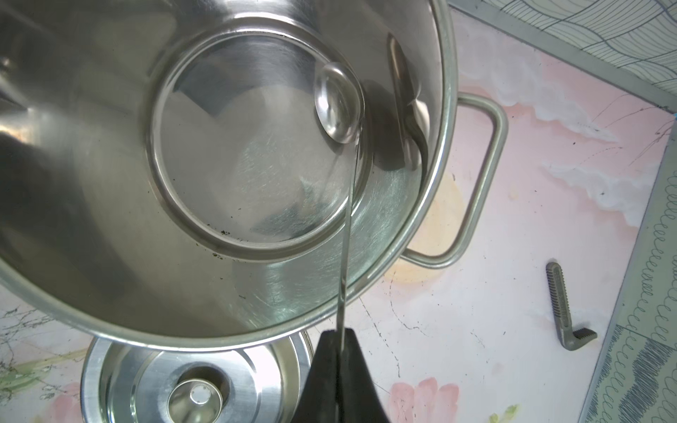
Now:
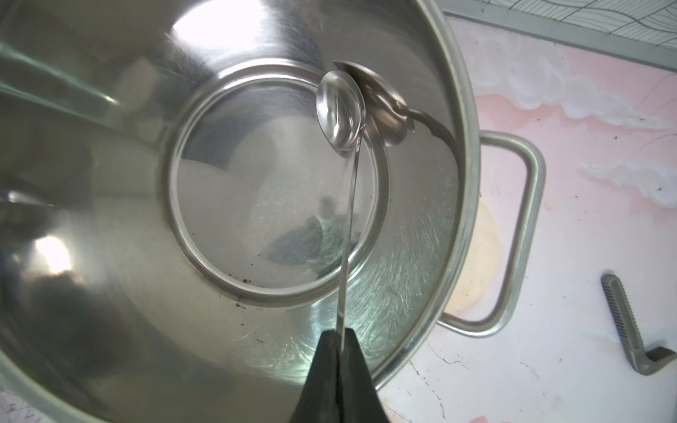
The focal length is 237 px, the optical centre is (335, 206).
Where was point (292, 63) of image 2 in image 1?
[292, 22]
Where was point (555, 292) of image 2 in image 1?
[507, 273]
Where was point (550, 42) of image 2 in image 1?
[531, 47]
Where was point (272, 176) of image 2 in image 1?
[260, 132]
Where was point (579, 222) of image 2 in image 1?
[534, 214]
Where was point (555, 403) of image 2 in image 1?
[495, 369]
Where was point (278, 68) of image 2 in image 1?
[277, 24]
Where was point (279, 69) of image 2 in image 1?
[278, 26]
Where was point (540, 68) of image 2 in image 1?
[520, 70]
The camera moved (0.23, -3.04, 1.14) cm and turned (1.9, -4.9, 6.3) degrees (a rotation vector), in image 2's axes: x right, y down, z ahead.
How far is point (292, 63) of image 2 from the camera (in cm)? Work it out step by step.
In image 1: (292, 22)
Lens distortion: small, but non-square pixels can throw off triangulation
Depth ~ 25.8 cm
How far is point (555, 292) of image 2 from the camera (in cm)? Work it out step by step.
In image 1: (507, 273)
Lens distortion: small
Without the rotation = (507, 273) rotated by (-1.9, 4.9, -6.3) degrees = (549, 265)
Disparity in y = 265 - 292 = -27 px
Pixels from centre = 265 - 206 = 59 px
Depth = (focal length * move down - pixels from centre * move ahead) / disparity = (237 * (-3.04) - 59 * 1.14) / (-27) = (-720.48 - 67.26) / (-27) = -787.74 / (-27) = 29.2 cm
